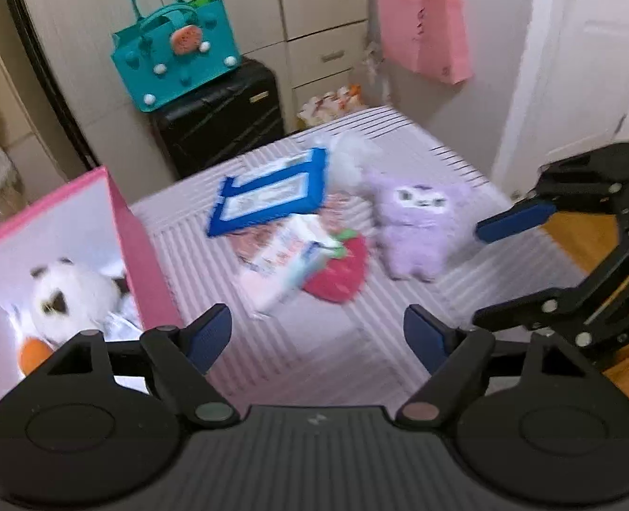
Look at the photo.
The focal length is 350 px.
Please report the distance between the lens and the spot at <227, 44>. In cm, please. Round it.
75 cm from the camera.
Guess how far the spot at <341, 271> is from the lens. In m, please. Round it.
0.28 m, roughly.
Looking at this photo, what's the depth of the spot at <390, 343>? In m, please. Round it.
The camera is 0.27 m from the spot at <390, 343>.
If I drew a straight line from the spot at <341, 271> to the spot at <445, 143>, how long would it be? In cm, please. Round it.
I get 98 cm.
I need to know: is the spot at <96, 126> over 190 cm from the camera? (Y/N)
N
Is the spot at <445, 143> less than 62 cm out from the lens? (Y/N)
N
